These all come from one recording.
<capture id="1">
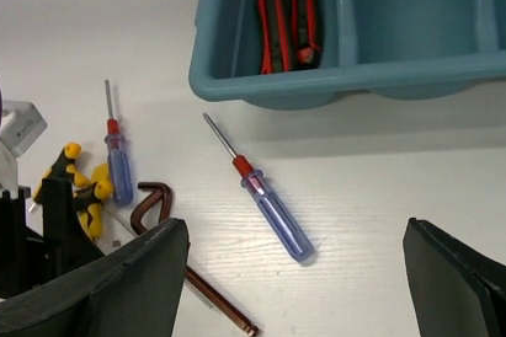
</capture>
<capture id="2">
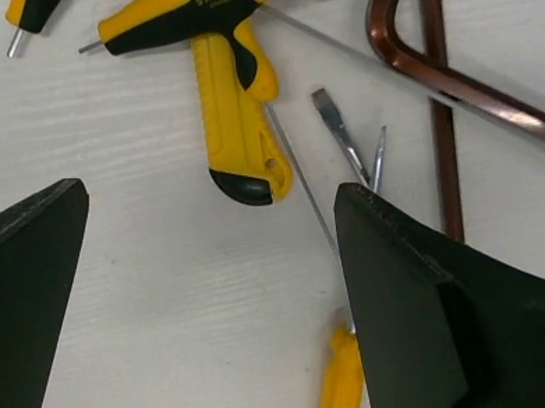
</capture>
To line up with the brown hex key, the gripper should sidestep right.
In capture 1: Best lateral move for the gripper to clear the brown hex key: right.
